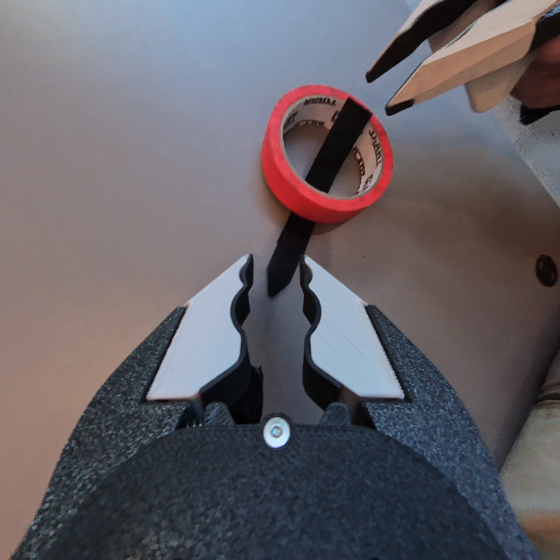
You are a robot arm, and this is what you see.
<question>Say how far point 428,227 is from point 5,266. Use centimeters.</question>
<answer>30.6</answer>
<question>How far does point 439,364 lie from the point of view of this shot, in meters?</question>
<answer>0.203</answer>
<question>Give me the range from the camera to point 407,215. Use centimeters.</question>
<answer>21.1</answer>
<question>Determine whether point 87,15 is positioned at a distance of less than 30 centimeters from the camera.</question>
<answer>Yes.</answer>
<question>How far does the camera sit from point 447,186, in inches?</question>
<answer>9.0</answer>
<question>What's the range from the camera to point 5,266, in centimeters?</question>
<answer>13.3</answer>
